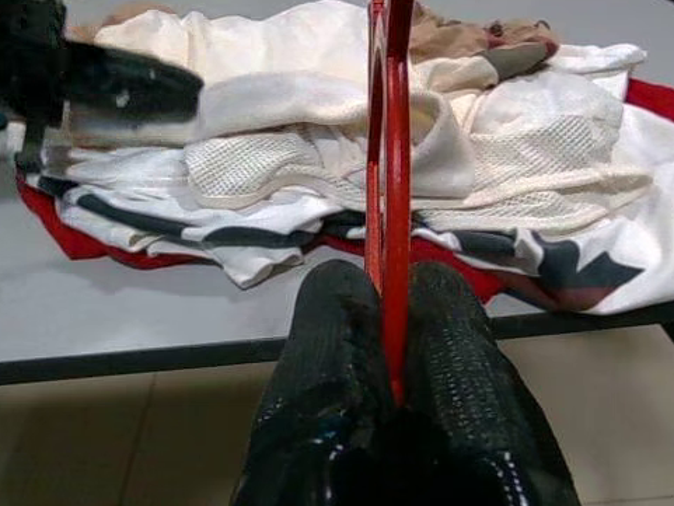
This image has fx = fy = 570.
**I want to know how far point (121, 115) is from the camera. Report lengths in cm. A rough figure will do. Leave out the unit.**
31

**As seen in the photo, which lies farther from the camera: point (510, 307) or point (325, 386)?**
point (510, 307)

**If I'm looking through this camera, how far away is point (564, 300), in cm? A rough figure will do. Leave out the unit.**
26

